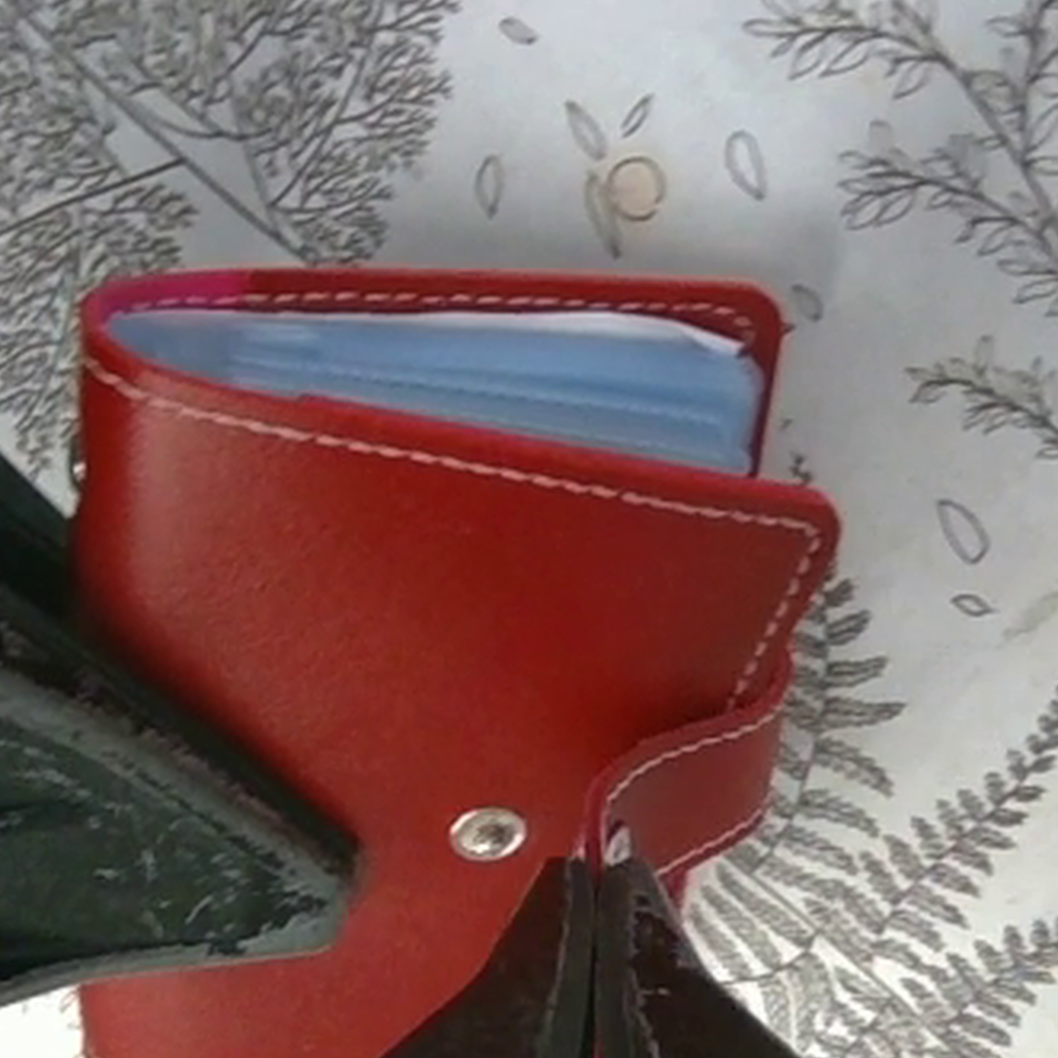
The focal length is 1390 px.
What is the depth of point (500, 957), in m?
0.112
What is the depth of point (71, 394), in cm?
20.3
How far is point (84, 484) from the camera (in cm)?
13.3
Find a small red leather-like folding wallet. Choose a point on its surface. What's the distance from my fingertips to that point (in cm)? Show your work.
Where the fingertips would meet: at (597, 889), depth ≈ 14.9 cm
Small red leather-like folding wallet: at (465, 608), depth ≈ 14.2 cm
Forward = object depth − fingertip depth = 14.2 − 14.9 = -0.7 cm
Right of the fingertips ≈ -1.4 cm
Down from the fingertips ≈ -3.0 cm
Straight-line distance = √(forward² + right² + down²) = √((-0.7)² + (-1.4)² + (-3.0)²) = 3.4 cm
